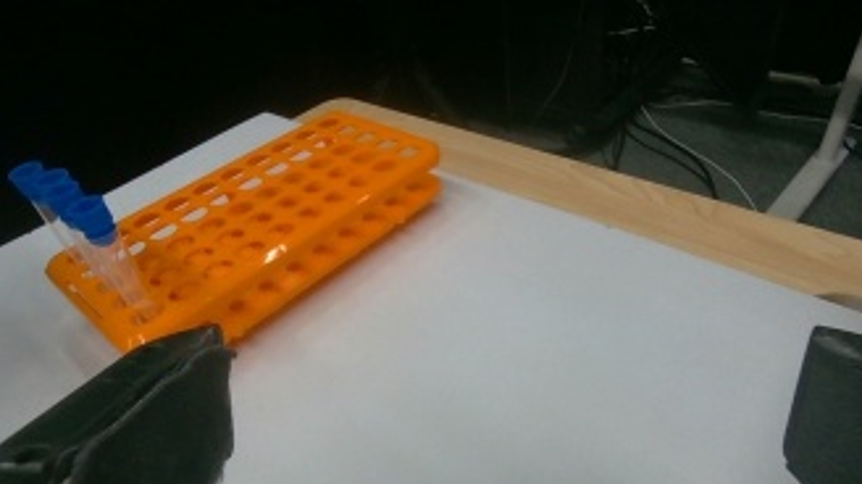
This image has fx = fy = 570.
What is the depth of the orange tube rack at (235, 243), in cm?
36.2
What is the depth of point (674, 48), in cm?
185.2
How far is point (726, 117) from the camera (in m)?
1.754
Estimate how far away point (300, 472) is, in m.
0.280
